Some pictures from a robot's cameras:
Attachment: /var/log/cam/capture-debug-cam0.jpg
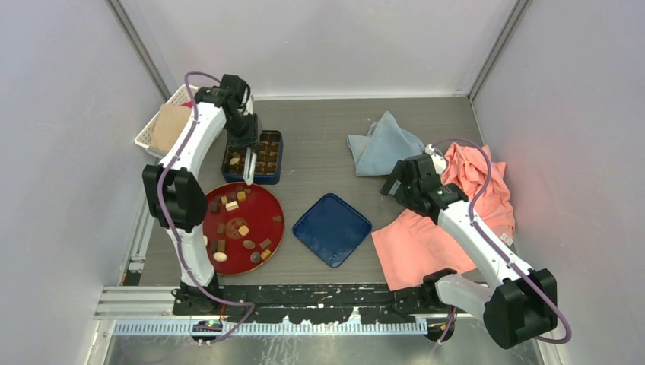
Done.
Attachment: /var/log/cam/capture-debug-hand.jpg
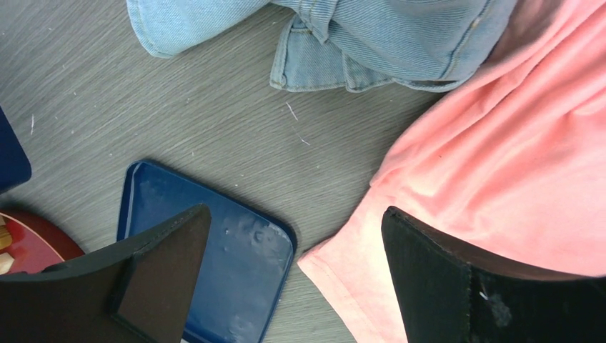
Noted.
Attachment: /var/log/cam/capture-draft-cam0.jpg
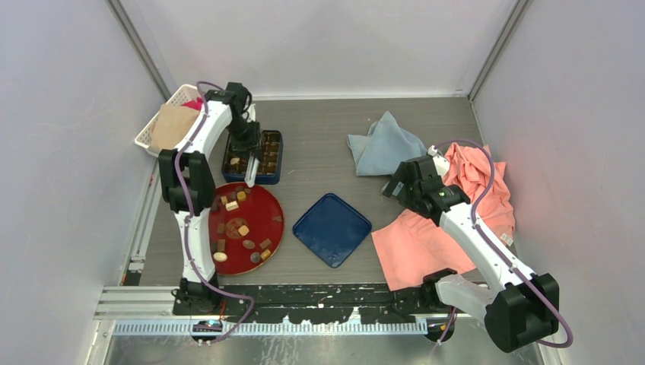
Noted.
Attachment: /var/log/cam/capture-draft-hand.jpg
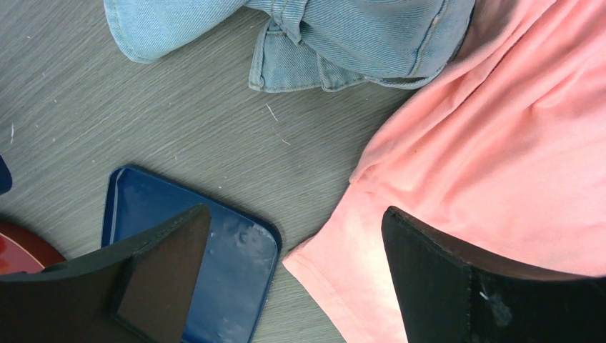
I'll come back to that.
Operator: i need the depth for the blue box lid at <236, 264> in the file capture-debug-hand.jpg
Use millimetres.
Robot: 301mm
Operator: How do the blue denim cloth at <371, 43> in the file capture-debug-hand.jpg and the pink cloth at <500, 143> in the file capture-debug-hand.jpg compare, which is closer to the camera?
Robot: the blue denim cloth
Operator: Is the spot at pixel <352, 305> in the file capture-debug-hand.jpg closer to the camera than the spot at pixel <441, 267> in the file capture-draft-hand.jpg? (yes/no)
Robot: no
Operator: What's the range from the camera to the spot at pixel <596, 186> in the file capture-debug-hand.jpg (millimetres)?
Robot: 190mm
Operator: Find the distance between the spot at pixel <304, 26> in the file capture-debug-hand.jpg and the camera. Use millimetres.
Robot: 190mm
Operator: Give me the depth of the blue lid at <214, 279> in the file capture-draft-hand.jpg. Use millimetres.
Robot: 309mm
